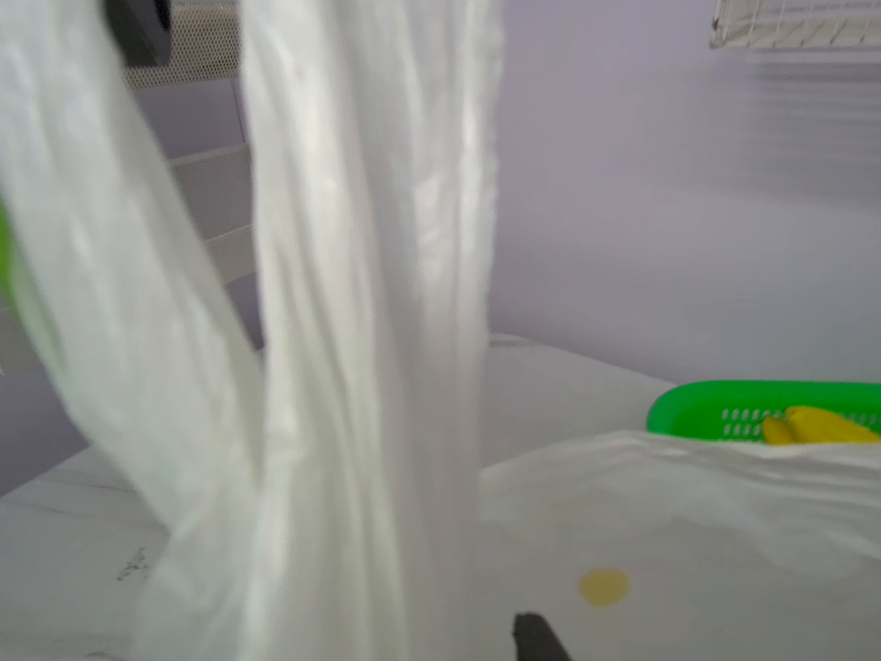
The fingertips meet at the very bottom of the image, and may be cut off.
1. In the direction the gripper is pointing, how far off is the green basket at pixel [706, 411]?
253 millimetres
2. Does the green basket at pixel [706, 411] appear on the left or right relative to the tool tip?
right
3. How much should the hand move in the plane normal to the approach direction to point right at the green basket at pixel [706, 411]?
219 millimetres to the right; 114 millimetres down
